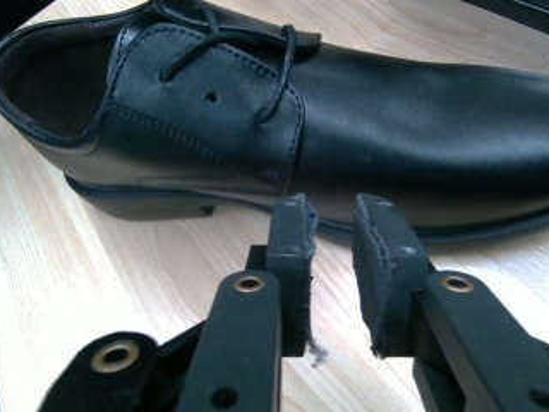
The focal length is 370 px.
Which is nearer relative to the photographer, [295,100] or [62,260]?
[295,100]

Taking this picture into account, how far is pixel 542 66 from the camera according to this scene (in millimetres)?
196

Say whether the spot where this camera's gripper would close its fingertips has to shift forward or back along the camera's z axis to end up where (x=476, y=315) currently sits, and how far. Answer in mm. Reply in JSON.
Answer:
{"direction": "back", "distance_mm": 53}

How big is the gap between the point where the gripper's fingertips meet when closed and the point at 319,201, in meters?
0.041

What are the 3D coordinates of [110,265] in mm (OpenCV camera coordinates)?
(-98, 36, 232)

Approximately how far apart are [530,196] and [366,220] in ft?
0.322

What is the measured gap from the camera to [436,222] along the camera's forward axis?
0.146m

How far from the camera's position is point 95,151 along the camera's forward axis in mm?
167

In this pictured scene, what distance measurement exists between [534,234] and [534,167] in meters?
0.043

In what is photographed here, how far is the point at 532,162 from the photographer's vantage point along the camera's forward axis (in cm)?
13.5

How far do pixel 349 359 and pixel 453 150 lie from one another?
0.334ft

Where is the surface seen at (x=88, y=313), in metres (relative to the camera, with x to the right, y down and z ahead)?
(-0.107, 0.062, 0.223)

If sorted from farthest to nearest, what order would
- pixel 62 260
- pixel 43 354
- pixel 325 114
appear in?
pixel 62 260, pixel 43 354, pixel 325 114

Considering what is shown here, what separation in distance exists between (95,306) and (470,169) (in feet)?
0.689

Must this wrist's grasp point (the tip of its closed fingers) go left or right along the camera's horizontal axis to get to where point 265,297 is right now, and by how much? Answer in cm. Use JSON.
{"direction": "left", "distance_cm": 1.9}

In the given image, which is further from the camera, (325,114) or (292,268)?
(325,114)

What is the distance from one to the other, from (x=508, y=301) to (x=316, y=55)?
0.430 ft

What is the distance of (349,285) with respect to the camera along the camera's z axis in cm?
17.9

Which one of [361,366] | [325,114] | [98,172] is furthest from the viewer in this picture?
[98,172]

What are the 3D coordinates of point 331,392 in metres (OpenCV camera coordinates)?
(0.026, 0.082, 0.162)

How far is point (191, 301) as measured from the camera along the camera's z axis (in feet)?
0.669

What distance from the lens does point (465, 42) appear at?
21.9cm

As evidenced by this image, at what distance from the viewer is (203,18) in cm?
13.4

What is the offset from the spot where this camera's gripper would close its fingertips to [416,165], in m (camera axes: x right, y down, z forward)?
(0.031, -0.020, 0.012)

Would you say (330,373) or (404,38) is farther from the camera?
(404,38)

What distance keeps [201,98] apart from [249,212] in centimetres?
9.6

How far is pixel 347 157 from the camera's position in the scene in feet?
0.412
